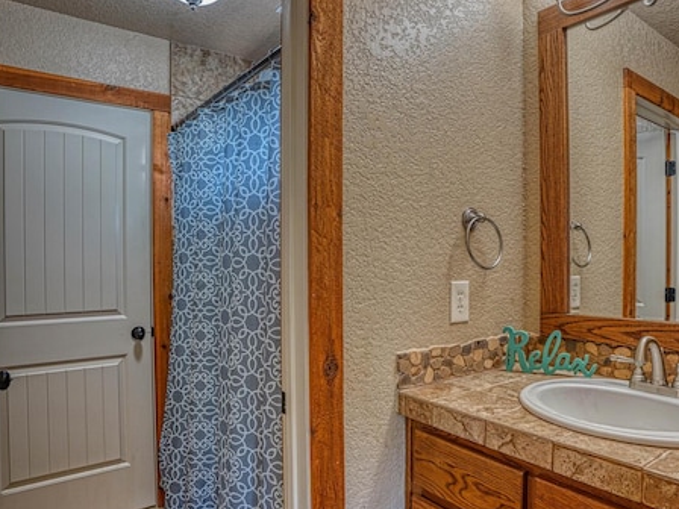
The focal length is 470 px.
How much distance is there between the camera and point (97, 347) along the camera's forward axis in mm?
2283

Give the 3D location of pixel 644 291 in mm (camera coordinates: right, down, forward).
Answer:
(856, 104, 1241)

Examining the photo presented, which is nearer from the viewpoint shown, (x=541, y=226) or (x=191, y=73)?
(x=541, y=226)

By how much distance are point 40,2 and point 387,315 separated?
2.10 metres

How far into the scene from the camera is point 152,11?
7.27 feet

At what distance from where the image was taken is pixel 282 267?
1.14 m

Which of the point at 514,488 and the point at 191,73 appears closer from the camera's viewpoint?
the point at 514,488

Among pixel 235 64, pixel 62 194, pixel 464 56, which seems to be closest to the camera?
pixel 464 56

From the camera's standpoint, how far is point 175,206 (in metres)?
2.24

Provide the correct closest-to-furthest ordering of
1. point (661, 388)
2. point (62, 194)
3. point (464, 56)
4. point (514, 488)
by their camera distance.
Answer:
1. point (514, 488)
2. point (661, 388)
3. point (464, 56)
4. point (62, 194)

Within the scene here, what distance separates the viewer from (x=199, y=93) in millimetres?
2554

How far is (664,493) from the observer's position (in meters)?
0.67

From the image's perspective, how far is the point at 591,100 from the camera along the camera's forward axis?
1.40m

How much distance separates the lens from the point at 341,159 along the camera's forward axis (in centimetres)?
112

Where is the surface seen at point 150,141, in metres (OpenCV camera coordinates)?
(-0.93, -0.56, 2.42)

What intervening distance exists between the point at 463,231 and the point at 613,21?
0.75 metres

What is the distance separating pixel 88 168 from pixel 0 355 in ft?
2.95

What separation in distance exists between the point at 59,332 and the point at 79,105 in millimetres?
1047

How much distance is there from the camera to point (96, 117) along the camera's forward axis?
7.55 feet

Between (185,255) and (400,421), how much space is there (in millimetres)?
1340

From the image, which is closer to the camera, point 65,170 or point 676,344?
point 676,344

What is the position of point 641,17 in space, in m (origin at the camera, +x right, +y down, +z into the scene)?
(0.85, -0.66, 1.28)

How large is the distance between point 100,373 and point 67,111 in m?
1.22
